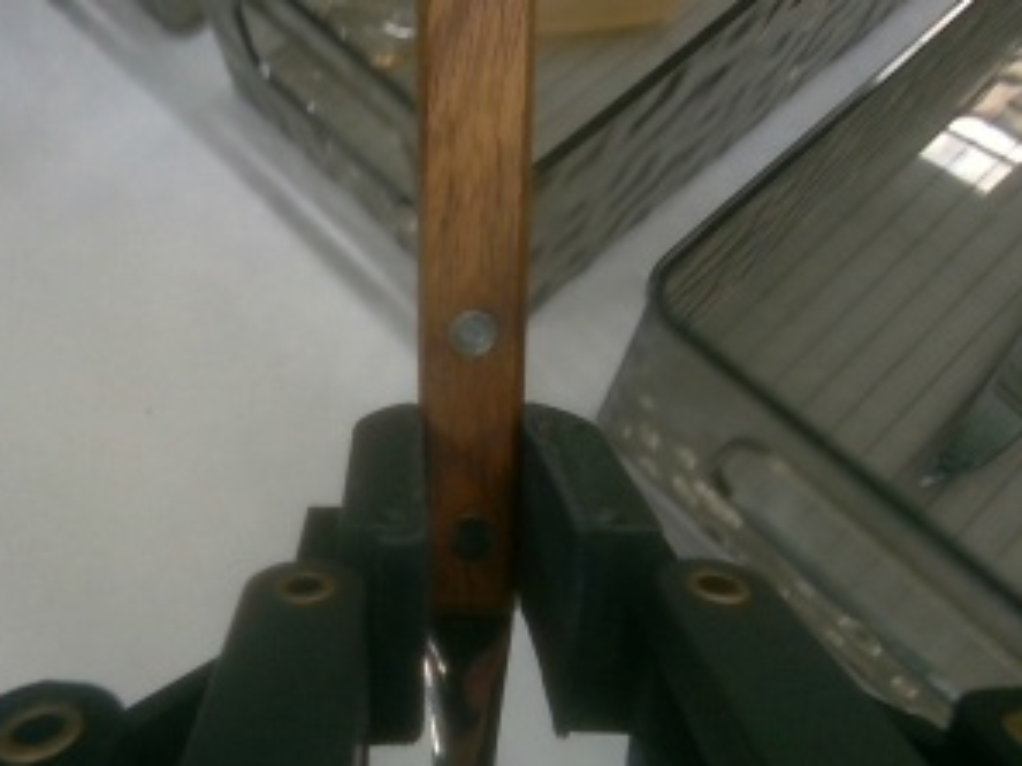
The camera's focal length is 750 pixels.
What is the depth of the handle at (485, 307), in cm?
8.2
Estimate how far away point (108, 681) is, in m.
0.210
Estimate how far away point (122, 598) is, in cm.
21.8
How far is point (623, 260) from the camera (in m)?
0.243
